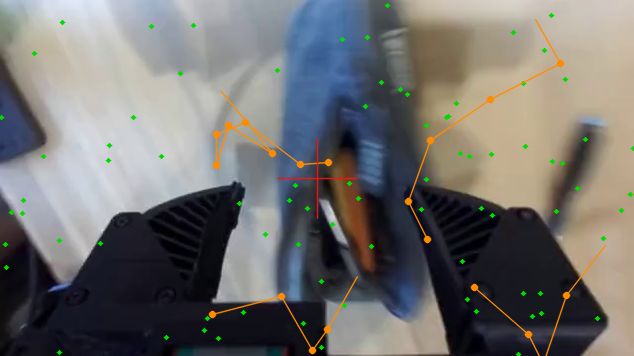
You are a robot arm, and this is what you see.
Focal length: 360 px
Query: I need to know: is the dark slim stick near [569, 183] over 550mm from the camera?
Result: no
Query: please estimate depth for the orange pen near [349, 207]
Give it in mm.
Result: 257mm
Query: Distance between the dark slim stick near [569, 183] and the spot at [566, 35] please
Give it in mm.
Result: 113mm
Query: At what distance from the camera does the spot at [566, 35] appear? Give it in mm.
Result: 248mm
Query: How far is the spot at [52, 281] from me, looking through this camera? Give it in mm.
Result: 358mm
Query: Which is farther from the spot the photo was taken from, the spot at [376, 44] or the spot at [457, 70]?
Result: the spot at [457, 70]
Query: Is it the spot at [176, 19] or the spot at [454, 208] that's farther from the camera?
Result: the spot at [176, 19]
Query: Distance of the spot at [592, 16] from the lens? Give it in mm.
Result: 242mm
